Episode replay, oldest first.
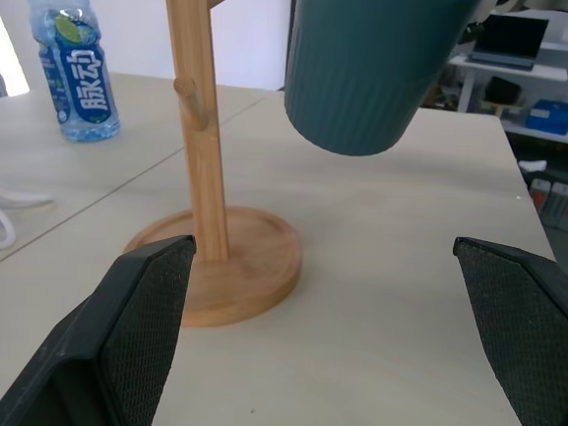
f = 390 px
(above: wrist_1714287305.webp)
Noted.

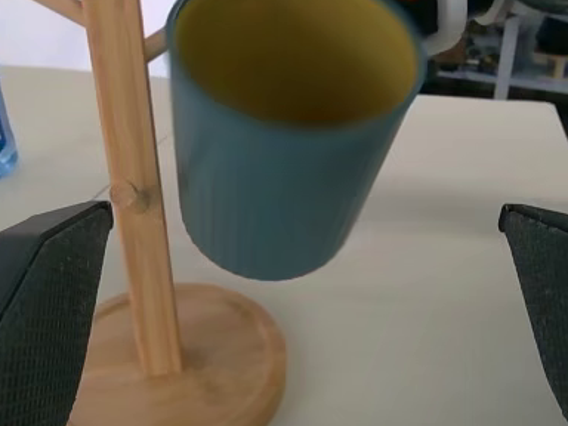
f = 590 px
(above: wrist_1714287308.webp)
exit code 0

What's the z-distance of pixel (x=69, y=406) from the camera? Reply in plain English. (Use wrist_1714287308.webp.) The depth of pixel (x=69, y=406) is 0.081 m.
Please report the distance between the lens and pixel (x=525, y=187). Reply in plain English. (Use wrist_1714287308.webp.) The camera sees pixel (x=525, y=187) at a depth of 0.491 m.
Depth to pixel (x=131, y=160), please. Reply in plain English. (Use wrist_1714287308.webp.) The range from the camera to pixel (x=131, y=160) is 0.240 m.
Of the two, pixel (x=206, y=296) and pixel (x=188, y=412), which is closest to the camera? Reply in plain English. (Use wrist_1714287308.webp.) From the camera's viewpoint, the closer of pixel (x=206, y=296) and pixel (x=188, y=412) is pixel (x=188, y=412).
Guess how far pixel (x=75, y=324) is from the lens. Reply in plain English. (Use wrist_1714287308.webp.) Relative to the camera, pixel (x=75, y=324) sits at a depth of 0.084 m.
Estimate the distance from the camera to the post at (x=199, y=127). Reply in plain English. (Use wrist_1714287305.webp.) Relative to the camera, the post at (x=199, y=127) sits at a depth of 0.234 m.
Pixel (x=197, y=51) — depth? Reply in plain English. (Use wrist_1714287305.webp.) Measured from the camera, pixel (x=197, y=51) is 0.214 m away.
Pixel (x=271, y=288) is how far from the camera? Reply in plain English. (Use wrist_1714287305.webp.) Seen from the camera, pixel (x=271, y=288) lies at a depth of 0.252 m.
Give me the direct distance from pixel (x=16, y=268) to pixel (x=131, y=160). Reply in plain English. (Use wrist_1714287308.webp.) From pixel (x=16, y=268) to pixel (x=131, y=160) it is 0.176 m.
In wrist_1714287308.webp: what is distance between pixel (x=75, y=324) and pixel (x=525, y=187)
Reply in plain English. The distance separating pixel (x=75, y=324) and pixel (x=525, y=187) is roughly 0.468 m.
